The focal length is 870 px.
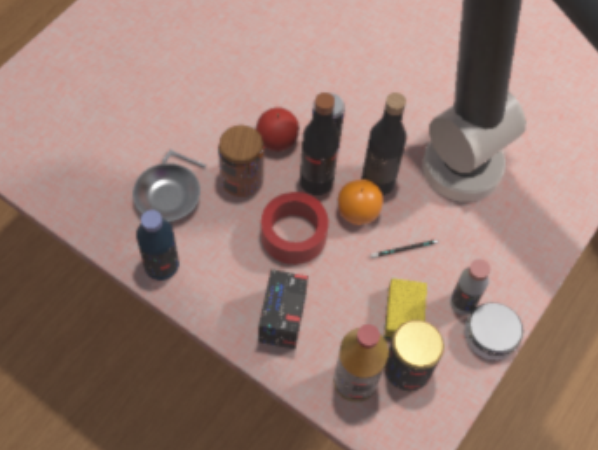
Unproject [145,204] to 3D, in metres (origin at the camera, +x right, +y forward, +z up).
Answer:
(-0.259, 1.465, 0.034)

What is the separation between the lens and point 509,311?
1369 millimetres

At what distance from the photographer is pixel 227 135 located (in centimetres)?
140.7

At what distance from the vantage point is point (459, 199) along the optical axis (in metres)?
1.49

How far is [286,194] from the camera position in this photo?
143.9cm

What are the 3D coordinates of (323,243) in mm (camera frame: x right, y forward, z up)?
(39, 1423, -30)

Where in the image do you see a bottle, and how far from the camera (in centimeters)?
[360, 363], 120.0 centimeters

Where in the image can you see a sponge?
(405, 304)

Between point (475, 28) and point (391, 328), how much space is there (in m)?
0.46

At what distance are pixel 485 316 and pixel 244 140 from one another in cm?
46.7

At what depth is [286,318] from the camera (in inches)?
51.59

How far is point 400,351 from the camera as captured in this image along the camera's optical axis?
125.1cm

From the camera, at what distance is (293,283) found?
1338 millimetres

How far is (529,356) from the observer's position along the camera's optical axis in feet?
6.89
